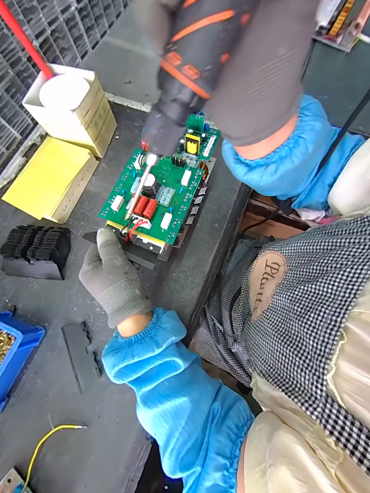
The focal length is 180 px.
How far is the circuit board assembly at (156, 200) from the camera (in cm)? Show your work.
Endpoints: (201, 115), (132, 244)
True size ~ 23.0 cm
Size in the image = sqrt((201 - 132)**2 + (244 - 115)**2) = 146 px
Depth = focal length * true size / size in the image = 180 * 23.0 / 146 = 28.4 cm
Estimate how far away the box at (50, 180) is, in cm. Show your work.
Endpoints: (74, 144), (33, 217)
True size ~ 17.7 cm
Size in the image = sqrt((74 - 33)**2 + (217 - 144)**2) = 84 px
Depth = focal length * true size / size in the image = 180 * 17.7 / 84 = 37.9 cm
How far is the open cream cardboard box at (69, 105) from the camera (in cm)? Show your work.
Endpoints: (31, 86), (116, 126)
True size ~ 20.5 cm
Size in the image = sqrt((116 - 31)**2 + (126 - 86)**2) = 94 px
Depth = focal length * true size / size in the image = 180 * 20.5 / 94 = 39.3 cm
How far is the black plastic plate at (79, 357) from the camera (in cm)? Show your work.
Endpoints: (67, 323), (87, 389)
True size ~ 11.9 cm
Size in the image = sqrt((87 - 67)**2 + (389 - 323)**2) = 69 px
Depth = focal length * true size / size in the image = 180 * 11.9 / 69 = 31.0 cm
